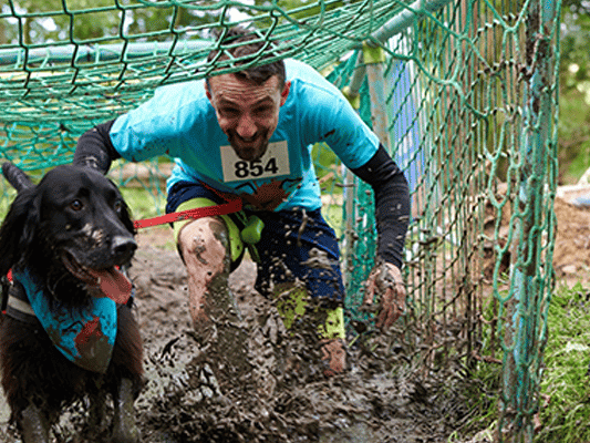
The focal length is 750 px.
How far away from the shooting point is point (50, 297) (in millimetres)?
2374

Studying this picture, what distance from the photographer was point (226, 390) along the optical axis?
256 cm

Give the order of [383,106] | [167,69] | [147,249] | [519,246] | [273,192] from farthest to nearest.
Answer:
[147,249] > [383,106] > [273,192] > [167,69] > [519,246]

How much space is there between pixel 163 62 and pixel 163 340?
2047mm

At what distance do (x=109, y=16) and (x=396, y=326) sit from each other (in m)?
7.09

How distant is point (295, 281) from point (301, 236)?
7.5 inches

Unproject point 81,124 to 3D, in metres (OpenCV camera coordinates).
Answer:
(-1.13, -0.51, 4.03)

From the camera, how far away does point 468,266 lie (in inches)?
100

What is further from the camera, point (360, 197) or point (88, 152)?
point (360, 197)

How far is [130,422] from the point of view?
100 inches

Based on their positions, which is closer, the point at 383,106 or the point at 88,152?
the point at 88,152

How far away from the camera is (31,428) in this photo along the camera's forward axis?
2420 millimetres

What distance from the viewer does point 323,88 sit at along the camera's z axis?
2.85m

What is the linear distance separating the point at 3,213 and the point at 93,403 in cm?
492

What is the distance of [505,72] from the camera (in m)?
2.11

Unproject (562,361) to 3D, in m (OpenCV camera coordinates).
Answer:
(0.88, 0.46, 2.44)

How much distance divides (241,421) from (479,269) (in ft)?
3.03

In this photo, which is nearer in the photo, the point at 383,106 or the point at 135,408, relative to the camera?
the point at 135,408

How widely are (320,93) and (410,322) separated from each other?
1.11 m

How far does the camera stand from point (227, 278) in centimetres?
282

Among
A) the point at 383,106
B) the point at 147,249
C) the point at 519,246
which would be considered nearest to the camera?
the point at 519,246

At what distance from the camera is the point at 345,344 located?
3.12 m

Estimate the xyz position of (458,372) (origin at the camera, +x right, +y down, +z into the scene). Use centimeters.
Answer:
(59, 55, 271)
